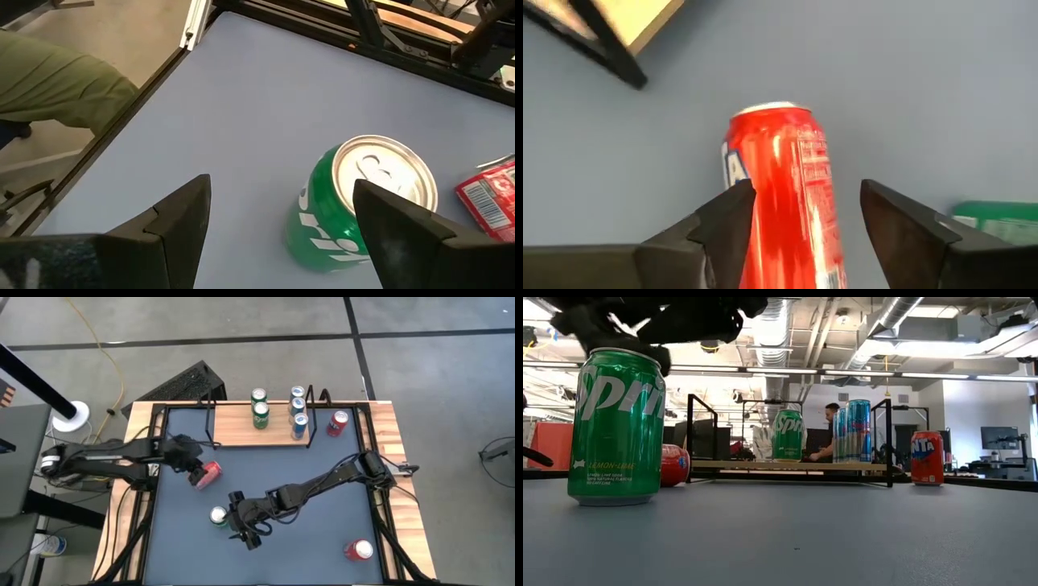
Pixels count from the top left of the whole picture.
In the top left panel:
Determine whether the green can at 331,210 is within 2.7 inches of the end-effector fingertips. (Y/N)
Answer: Y
